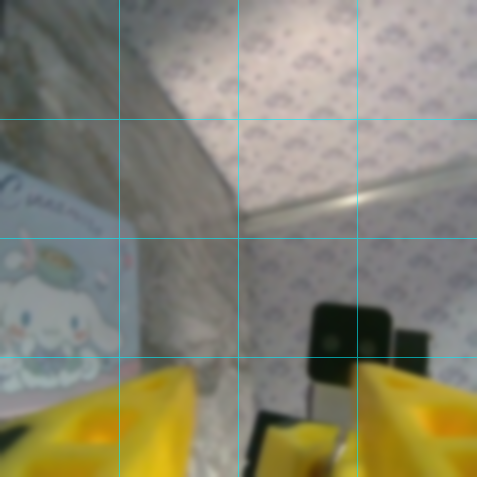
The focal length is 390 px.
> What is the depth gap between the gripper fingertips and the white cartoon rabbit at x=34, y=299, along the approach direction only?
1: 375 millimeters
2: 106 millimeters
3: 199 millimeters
2: 106 millimeters
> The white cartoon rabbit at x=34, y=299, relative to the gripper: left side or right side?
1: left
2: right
1: left
